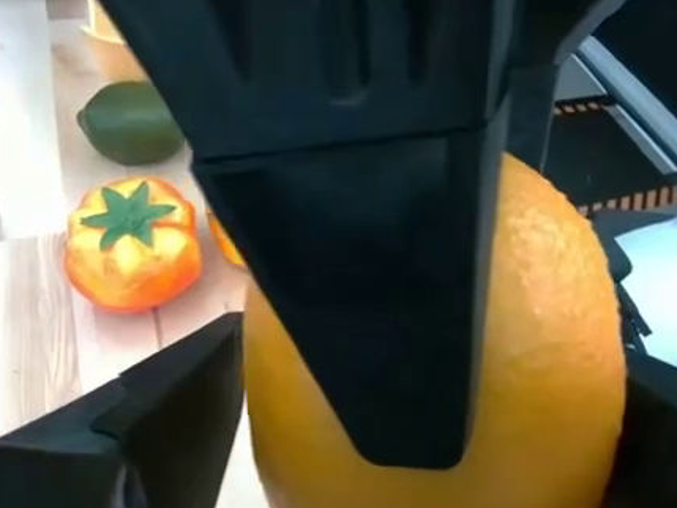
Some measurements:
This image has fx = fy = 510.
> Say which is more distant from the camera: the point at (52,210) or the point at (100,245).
the point at (52,210)
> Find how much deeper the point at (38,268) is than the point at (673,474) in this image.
around 252 mm
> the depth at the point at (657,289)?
around 539 mm
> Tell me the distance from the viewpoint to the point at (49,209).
around 344 mm
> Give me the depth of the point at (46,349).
around 292 mm
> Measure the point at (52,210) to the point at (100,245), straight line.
around 101 mm
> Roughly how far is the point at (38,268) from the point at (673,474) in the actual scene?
around 342 mm
